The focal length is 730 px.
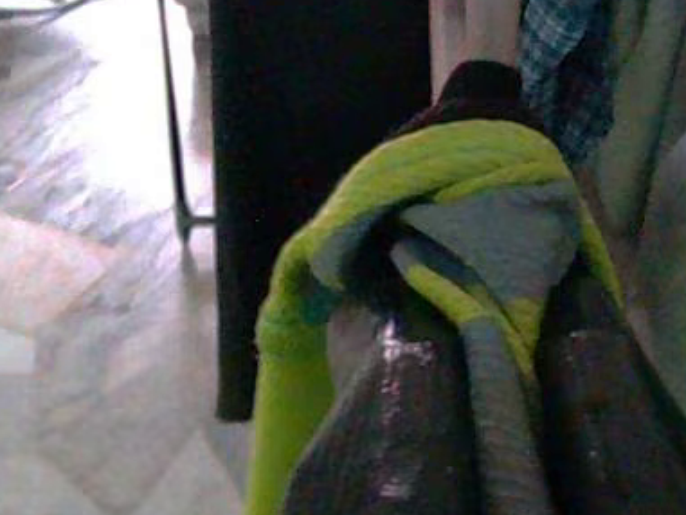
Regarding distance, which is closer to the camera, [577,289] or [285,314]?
[577,289]

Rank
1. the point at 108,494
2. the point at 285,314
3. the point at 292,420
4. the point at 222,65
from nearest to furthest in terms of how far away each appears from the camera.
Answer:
the point at 285,314, the point at 292,420, the point at 222,65, the point at 108,494

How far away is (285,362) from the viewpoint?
106 mm

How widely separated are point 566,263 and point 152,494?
948 millimetres

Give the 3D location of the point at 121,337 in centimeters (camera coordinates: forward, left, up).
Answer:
(114.1, 32.9, -12.1)

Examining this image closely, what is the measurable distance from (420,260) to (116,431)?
1014mm

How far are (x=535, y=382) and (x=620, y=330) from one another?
10 mm

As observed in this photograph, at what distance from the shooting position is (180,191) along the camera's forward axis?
1281 millimetres

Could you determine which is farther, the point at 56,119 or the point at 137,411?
the point at 56,119

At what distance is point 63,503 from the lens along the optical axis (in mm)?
936

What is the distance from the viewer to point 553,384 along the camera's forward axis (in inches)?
2.55

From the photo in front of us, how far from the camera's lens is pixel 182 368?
1089mm

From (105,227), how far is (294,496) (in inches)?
53.34

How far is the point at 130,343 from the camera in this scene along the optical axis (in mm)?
1131

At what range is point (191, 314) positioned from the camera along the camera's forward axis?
3.850 ft

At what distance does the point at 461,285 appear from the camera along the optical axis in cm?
7.1

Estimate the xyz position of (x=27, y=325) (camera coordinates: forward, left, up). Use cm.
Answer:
(116.9, 47.5, -10.3)

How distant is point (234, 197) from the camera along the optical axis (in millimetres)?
607

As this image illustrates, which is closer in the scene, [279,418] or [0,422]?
[279,418]

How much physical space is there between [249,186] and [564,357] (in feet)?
1.832

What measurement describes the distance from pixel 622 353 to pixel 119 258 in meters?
1.287

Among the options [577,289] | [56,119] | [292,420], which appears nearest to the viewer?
[577,289]

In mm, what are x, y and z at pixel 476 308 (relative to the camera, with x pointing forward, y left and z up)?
(67, -12, -5)
